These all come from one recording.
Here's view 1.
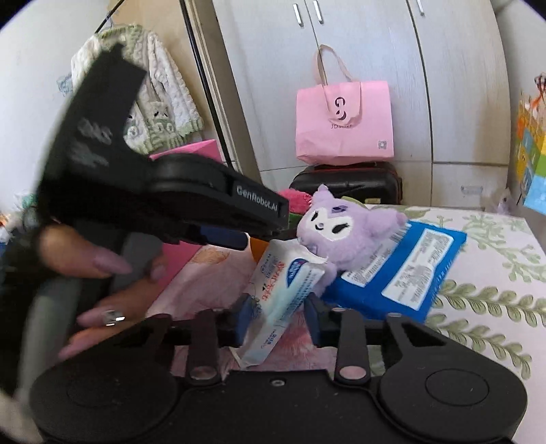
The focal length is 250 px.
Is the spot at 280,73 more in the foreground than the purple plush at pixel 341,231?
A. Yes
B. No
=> B
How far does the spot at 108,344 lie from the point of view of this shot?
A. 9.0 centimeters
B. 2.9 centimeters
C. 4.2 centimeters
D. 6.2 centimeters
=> D
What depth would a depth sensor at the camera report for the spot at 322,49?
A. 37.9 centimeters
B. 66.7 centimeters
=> B
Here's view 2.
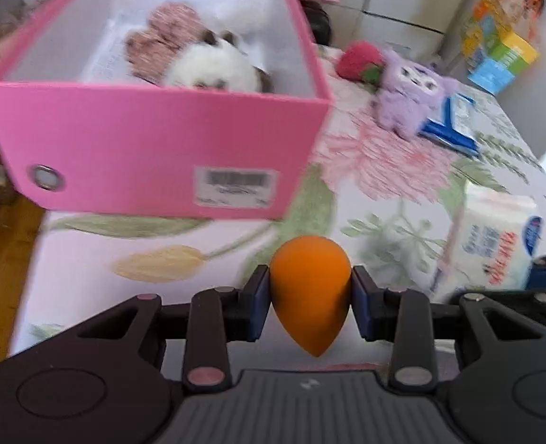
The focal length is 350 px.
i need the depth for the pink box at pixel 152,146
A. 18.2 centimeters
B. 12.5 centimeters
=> A
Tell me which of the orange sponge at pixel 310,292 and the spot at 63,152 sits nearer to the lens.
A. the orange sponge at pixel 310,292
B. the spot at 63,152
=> A
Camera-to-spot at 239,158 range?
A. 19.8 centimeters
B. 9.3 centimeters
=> A
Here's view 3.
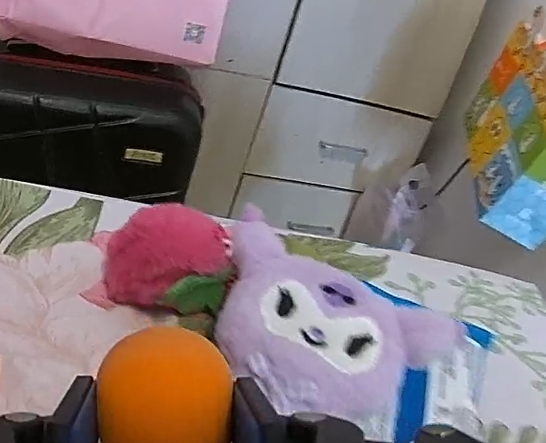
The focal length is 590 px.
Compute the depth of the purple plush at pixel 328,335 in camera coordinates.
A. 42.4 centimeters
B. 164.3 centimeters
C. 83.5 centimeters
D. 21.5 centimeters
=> D
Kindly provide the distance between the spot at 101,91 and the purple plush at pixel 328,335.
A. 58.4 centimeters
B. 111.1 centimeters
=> A
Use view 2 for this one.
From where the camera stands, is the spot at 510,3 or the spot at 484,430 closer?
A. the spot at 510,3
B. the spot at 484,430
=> B
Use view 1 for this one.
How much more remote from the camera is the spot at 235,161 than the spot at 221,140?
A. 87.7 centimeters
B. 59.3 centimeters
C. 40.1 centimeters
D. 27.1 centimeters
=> C
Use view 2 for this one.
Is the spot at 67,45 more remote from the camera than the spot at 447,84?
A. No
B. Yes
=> A
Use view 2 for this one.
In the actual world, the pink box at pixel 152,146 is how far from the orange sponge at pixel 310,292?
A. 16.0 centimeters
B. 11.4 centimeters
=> B
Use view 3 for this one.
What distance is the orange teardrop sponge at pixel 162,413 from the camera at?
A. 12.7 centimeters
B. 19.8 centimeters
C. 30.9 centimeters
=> A
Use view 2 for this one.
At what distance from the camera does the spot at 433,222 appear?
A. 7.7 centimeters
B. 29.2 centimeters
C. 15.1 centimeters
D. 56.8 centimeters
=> B
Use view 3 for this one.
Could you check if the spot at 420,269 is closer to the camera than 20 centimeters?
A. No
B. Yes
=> A
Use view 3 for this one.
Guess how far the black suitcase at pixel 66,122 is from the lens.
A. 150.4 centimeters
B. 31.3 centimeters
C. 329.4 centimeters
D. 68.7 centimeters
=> D
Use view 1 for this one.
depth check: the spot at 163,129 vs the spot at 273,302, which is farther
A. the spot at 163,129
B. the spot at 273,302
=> A
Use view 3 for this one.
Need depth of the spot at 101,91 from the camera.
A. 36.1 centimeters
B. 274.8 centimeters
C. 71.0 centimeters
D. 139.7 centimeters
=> C
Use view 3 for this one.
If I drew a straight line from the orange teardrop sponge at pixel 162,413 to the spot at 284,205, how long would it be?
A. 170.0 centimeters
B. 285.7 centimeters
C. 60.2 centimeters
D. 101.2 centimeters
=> D
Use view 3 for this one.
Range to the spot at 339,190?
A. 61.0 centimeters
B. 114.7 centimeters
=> B
